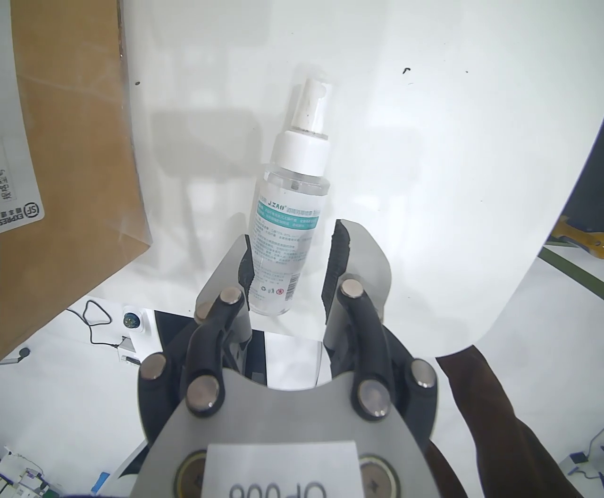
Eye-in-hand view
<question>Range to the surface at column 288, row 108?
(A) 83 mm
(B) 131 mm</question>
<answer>B</answer>
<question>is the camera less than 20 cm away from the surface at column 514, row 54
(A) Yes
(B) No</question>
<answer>A</answer>
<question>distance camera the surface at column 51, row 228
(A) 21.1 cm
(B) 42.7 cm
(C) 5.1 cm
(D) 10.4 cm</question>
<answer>D</answer>
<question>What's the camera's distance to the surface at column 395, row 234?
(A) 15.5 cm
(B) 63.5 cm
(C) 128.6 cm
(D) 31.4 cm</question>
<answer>A</answer>
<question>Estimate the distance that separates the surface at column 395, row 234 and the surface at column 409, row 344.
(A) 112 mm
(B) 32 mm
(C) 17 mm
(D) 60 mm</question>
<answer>A</answer>
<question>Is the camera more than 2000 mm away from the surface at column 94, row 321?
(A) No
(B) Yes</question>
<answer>A</answer>
